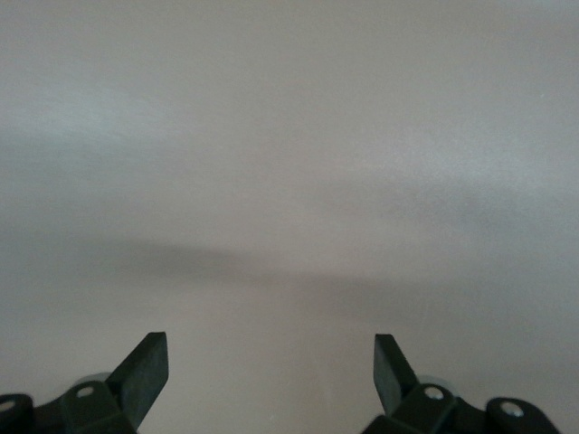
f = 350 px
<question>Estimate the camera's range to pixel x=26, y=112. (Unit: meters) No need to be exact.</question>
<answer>0.26 meters from the camera.</answer>
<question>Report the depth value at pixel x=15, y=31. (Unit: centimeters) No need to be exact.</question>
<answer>Looks like 25 centimeters.</answer>
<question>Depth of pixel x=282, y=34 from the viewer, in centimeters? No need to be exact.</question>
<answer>Roughly 26 centimeters.</answer>
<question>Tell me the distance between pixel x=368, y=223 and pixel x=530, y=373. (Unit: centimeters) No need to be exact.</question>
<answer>~20 centimeters</answer>
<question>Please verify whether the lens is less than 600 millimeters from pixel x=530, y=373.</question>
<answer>Yes.</answer>
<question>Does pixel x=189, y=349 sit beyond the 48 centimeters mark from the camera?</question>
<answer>No.</answer>
